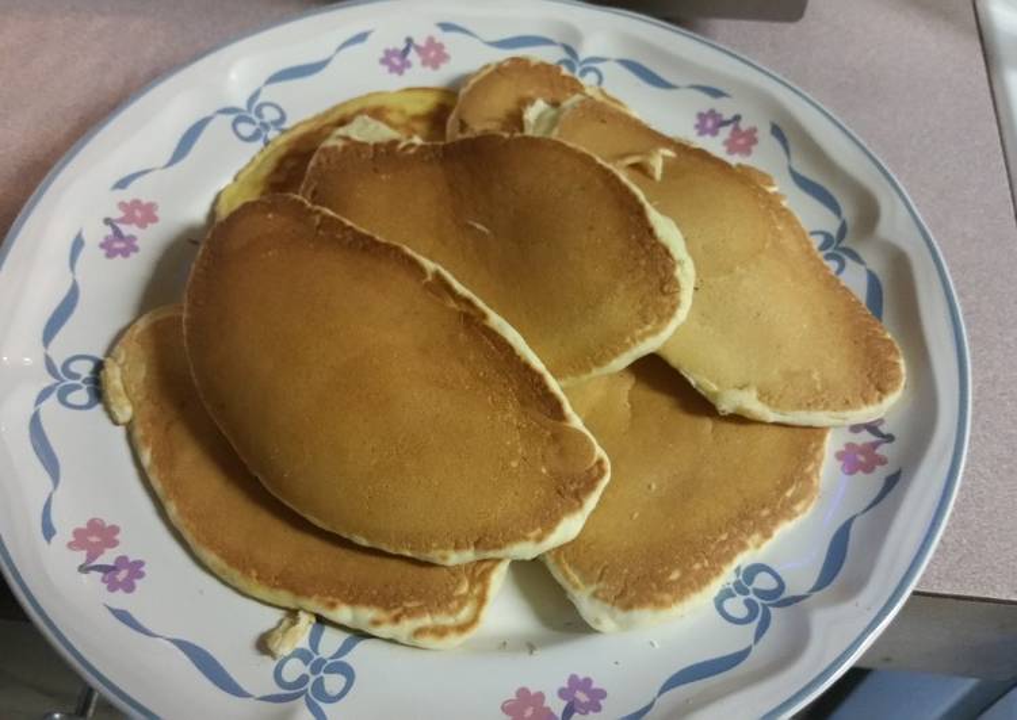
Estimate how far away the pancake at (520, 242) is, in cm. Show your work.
Opposite edges: (332, 136), (639, 358)
Real size ≈ 10.1 cm
Apparent size = √((639 - 332)² + (358 - 136)²) = 379 px
Focal length ≈ 980 px
Distance = focal length × real size / apparent size = 980 × 10.1 / 379 = 26.1 cm
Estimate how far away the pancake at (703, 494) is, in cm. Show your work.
Opposite edges: (543, 560), (827, 431)
Real size ≈ 7.9 cm
Apparent size = √((827 - 543)² + (560 - 431)²) = 312 px
Distance = focal length × real size / apparent size = 980 × 7.9 / 312 = 24.8 cm
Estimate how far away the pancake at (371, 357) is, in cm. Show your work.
Opposite edges: (189, 274), (590, 515)
Real size ≈ 11.4 cm
Apparent size = √((590 - 189)² + (515 - 274)²) = 468 px
Distance = focal length × real size / apparent size = 980 × 11.4 / 468 = 23.9 cm
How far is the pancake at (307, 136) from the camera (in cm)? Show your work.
Opposite edges: (222, 188), (454, 101)
Real size ≈ 8.0 cm
Apparent size = √((454 - 222)² + (188 - 101)²) = 248 px
Distance = focal length × real size / apparent size = 980 × 8.0 / 248 = 31.6 cm
